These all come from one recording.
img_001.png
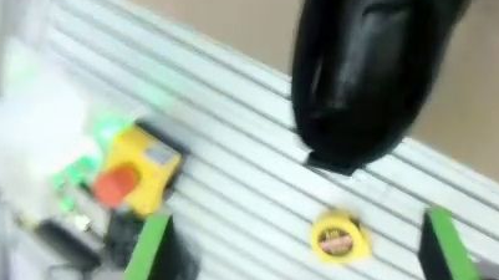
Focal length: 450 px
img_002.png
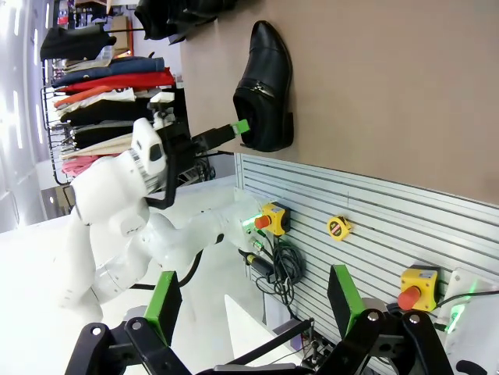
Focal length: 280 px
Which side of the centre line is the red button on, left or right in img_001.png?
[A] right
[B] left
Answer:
[B]
